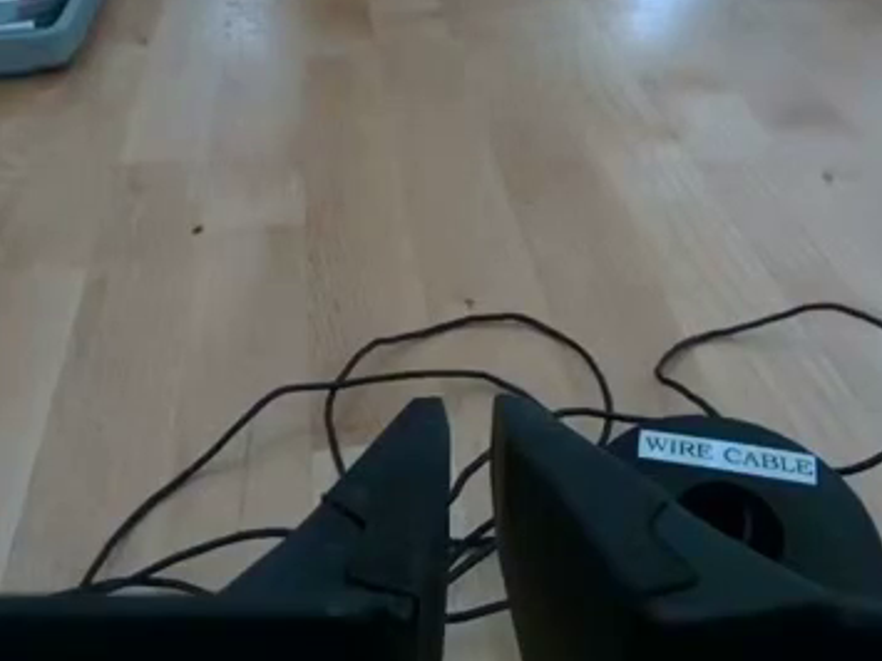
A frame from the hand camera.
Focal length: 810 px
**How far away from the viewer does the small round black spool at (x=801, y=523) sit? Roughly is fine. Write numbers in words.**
Seventeen centimetres

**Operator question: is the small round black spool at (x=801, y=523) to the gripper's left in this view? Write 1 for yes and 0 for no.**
0

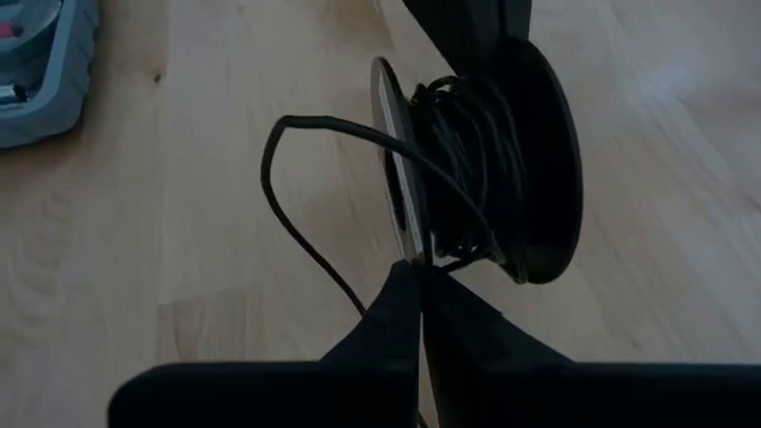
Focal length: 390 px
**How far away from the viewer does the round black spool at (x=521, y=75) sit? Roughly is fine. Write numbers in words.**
Ten centimetres

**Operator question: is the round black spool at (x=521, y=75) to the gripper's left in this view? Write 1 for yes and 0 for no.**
0

